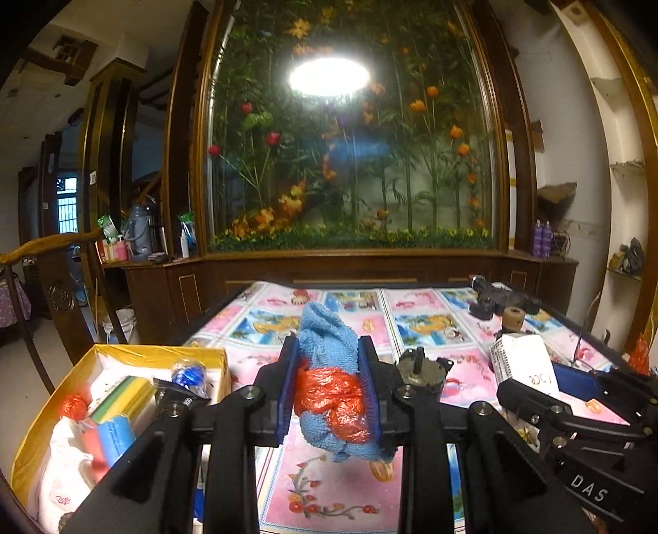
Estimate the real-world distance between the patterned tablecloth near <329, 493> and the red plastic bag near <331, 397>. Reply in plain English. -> They're about 149 millimetres apart.
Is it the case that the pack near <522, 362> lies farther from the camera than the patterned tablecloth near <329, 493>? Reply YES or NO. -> NO
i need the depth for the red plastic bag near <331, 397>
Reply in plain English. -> The depth is 96 millimetres.
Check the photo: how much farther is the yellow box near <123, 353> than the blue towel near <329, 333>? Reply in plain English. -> Depth difference is 149 millimetres.
